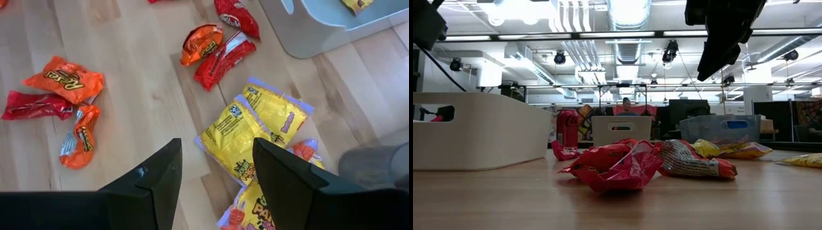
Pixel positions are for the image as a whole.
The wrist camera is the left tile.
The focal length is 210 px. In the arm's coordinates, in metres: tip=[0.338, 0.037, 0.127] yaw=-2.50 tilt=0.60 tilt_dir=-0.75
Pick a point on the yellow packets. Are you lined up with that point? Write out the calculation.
Yellow packets: at (256, 130)
Where the gripper would land, going straight down: (226, 156)
Error right in the picture ≈ 0.031 m
Error up in the picture ≈ 0.027 m
Picture right, in the arm's axes = (cos(yaw), sin(yaw)) = (cos(-2.50), sin(-2.50)) = (-0.801, -0.598)
Picture up, in the arm's axes = (-sin(yaw), cos(yaw)) = (0.598, -0.801)
Move = error right · picture right + error up · picture up = 0.031 · (-0.801, -0.598) + 0.027 · (0.598, -0.801) = (-0.009, -0.040) m
Goal = tip + move = (0.338, 0.037) + (-0.009, -0.040) = (0.329, -0.003) m
Distance to move = √((-0.009)² + (-0.040)²) = 0.041 m
Lined up (within 0.02 m)? 0.041 ≥ 0.02, so no
